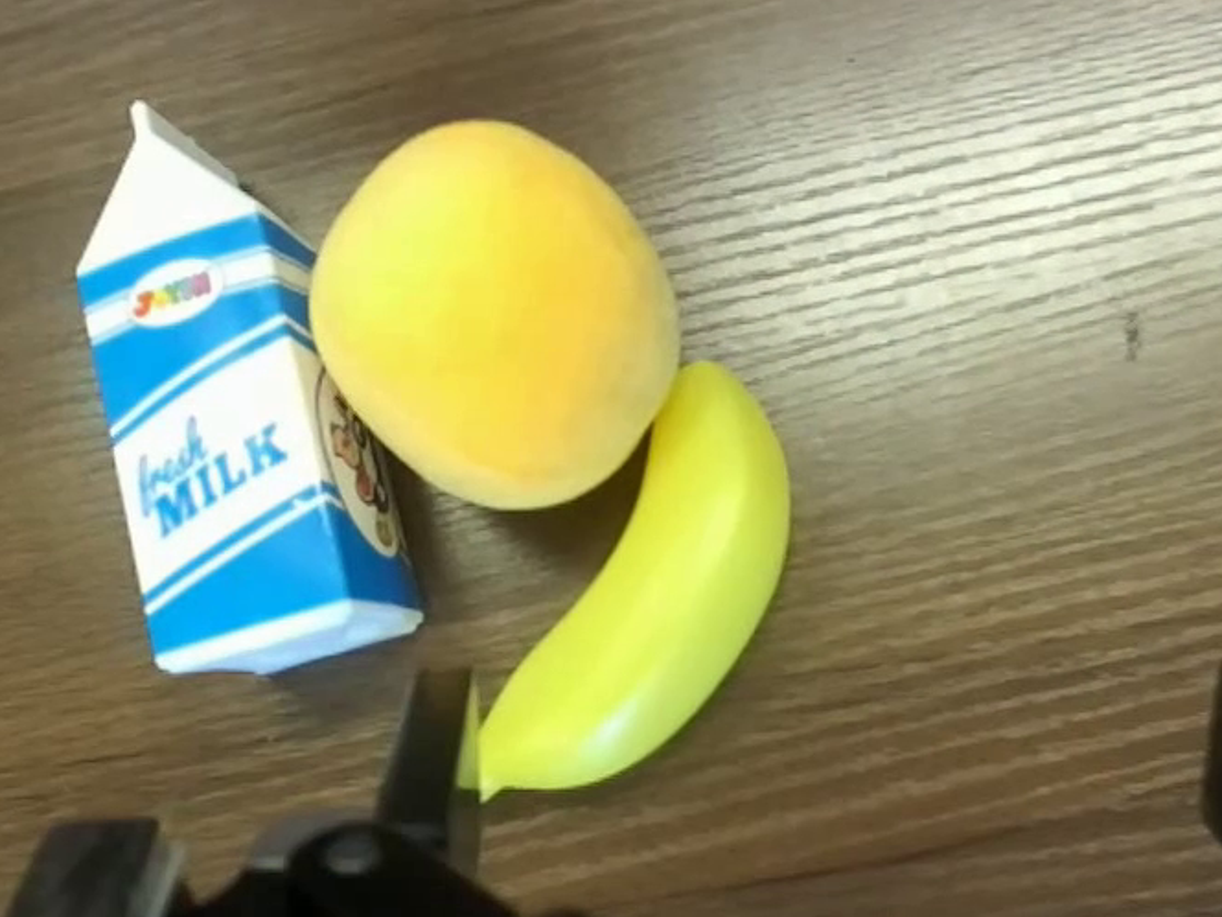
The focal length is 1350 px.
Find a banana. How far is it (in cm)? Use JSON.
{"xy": [681, 590], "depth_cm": 24.6}
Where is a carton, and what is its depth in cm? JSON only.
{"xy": [240, 448], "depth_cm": 24.0}
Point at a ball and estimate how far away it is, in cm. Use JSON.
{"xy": [495, 312], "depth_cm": 21.8}
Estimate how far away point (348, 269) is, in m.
0.227
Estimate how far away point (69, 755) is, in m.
0.287
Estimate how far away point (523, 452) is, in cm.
22.7
